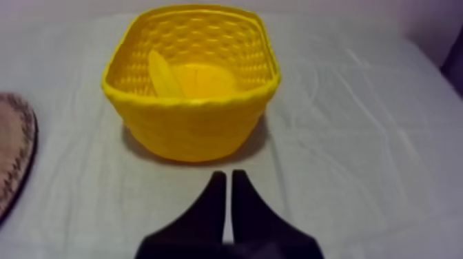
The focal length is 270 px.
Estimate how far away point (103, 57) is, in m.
0.42
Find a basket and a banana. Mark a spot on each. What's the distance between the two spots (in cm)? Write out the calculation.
Basket: at (200, 127), depth: about 24.1 cm
Banana: at (165, 75), depth: about 33.4 cm
Gap in the image plane: about 9.2 cm
Depth gap = 33.4 - 24.1 = 9.3 cm
Straight-line distance = sqrt(gap in the image plane^2 + depth gap^2) = sqrt(9.2^2 + 9.3^2) = 13.1 cm
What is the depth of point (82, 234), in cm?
22.4
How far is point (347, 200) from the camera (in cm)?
29.0
